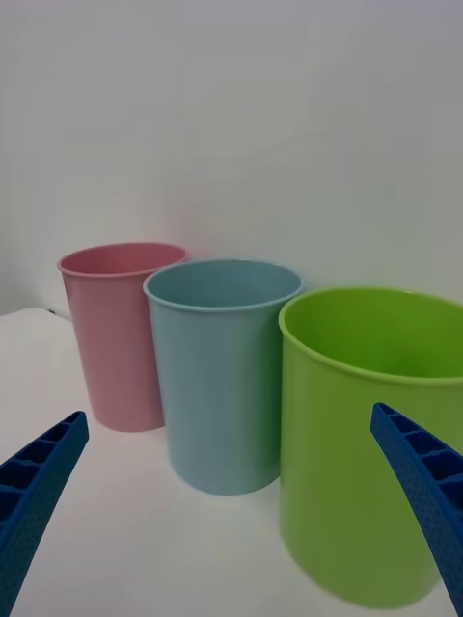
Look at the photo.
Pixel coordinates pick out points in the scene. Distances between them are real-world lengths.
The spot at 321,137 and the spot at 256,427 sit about 301mm from each other.
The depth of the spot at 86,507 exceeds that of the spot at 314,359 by 147mm.
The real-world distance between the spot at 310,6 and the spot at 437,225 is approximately 235mm.
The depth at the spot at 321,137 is 379mm.
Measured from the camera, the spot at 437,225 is 342mm away.
